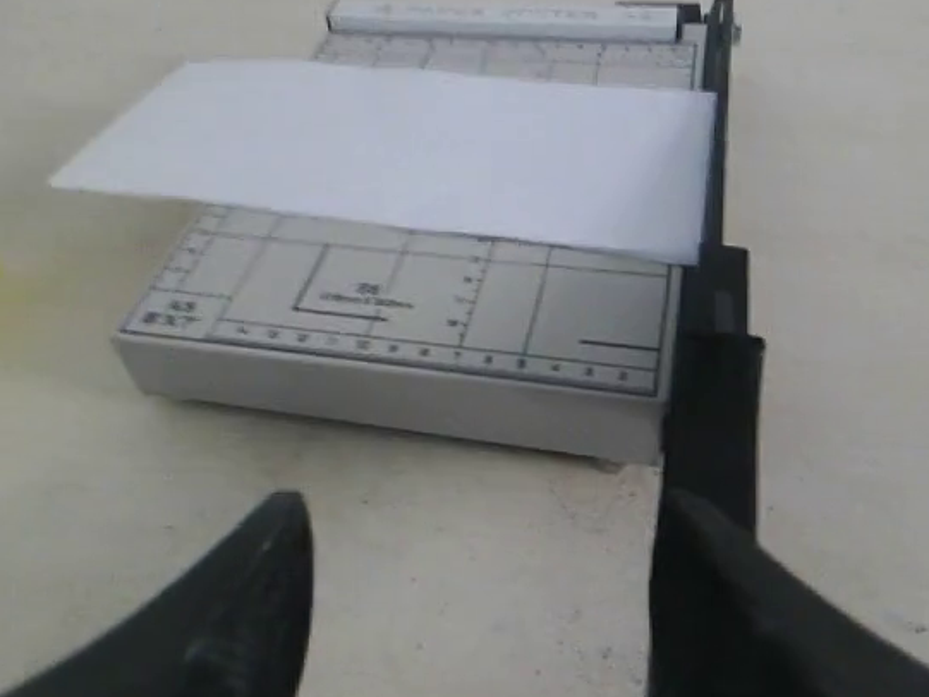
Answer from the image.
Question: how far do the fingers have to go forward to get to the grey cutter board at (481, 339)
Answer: ~13.9 centimetres.

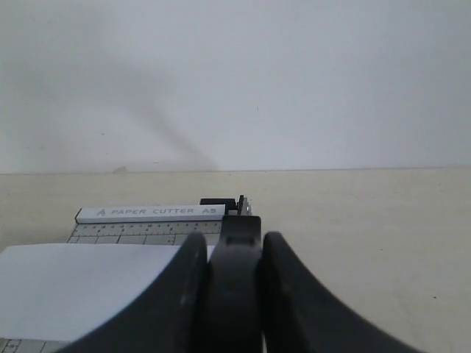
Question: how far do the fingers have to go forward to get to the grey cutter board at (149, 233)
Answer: ~22.6 centimetres.

